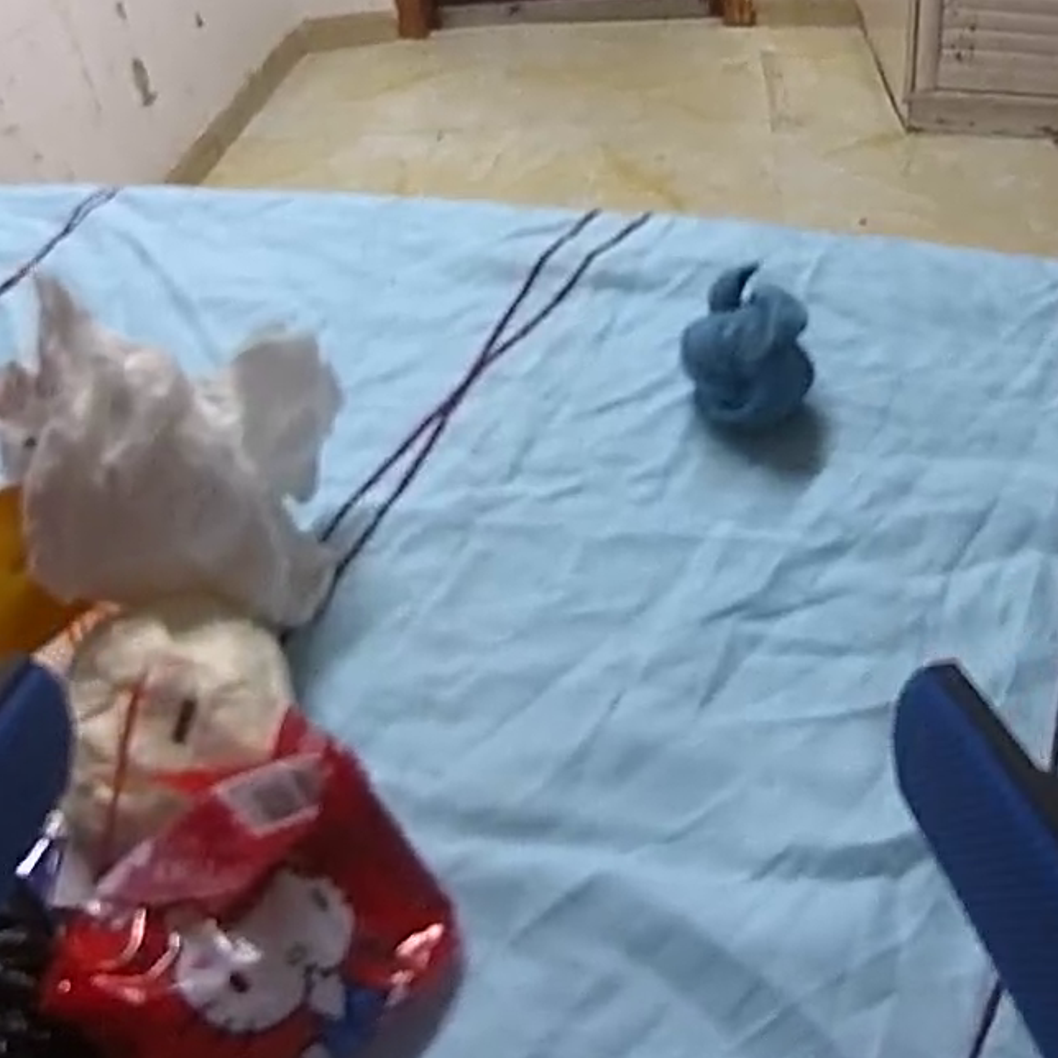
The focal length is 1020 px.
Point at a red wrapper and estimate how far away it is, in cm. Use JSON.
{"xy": [243, 953], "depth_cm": 13.2}
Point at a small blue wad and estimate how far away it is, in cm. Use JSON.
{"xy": [748, 357], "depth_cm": 23.5}
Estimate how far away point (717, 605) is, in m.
0.211
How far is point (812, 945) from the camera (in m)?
0.151
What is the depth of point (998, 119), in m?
1.788
